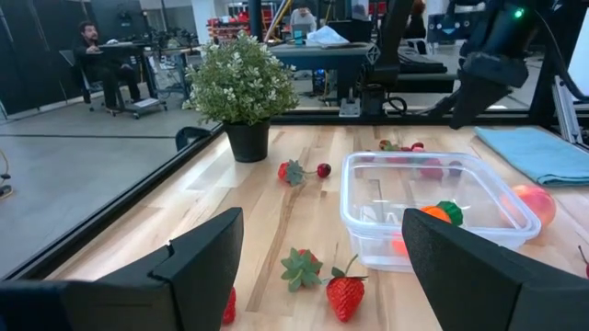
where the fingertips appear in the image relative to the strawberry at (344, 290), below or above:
Above.
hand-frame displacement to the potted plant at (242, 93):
Left 9.7 centimetres, then up 0.7 centimetres, then forward 38.4 centimetres.
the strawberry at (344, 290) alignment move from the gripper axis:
Right 3.0 centimetres, then down 12.9 centimetres.
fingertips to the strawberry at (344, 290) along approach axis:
10.7 centimetres.
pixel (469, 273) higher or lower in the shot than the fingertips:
Lower.
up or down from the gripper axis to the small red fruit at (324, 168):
Down.
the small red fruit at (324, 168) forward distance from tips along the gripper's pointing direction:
35.3 centimetres.
